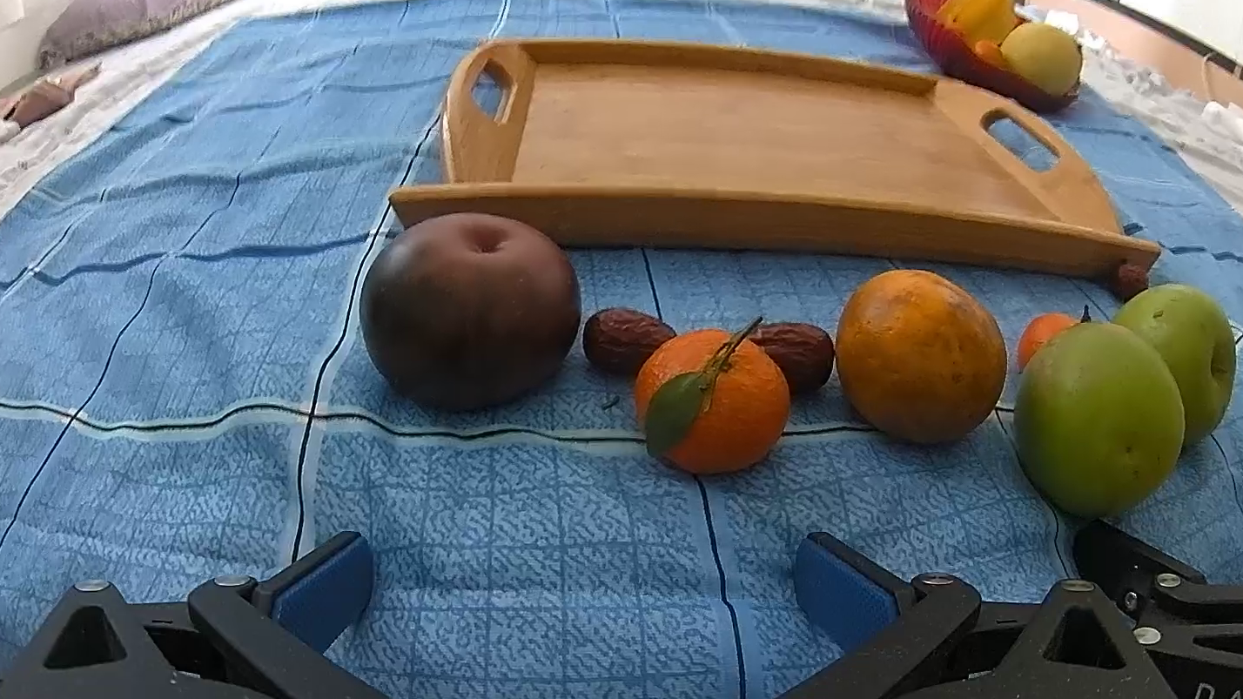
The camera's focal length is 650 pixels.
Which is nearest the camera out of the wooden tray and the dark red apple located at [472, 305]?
The dark red apple.
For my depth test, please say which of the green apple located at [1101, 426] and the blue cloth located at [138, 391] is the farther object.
The blue cloth.
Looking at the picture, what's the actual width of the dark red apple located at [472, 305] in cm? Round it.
6cm.
